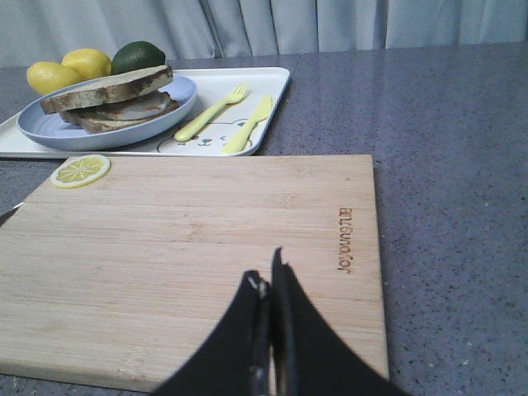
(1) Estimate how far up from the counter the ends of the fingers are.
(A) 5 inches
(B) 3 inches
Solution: (A)
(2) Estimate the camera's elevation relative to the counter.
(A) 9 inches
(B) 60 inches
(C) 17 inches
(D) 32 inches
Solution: (A)
